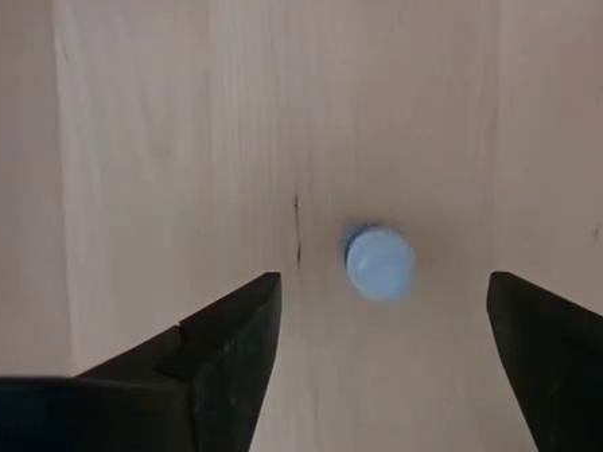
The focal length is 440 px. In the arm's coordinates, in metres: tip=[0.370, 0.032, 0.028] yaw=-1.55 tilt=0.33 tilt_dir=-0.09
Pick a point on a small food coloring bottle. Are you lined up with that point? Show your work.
Small food coloring bottle: at (382, 262)
Where the gripper would land: (389, 288)
Gap right in the picture: about -0.002 m
Gap up in the picture: about 0.006 m
Picture right, in the arm's axes = (cos(yaw), sin(yaw)) = (cos(-1.55), sin(-1.55)) = (0.021, -1.000)
Picture up, in the arm's axes = (-sin(yaw), cos(yaw)) = (1.000, 0.021)
Move = gap right * picture right + gap up * picture up = -0.002 * (0.021, -1.000) + 0.006 * (1.000, 0.021) = (0.006, 0.002) m
Target = tip + move = (0.370, 0.032) + (0.006, 0.002) = (0.376, 0.034) m
Distance to move = sqrt(0.006^2 + 0.002^2) = 0.006 m
Lined up (within 0.02 m)? 0.006 < 0.02, so yes
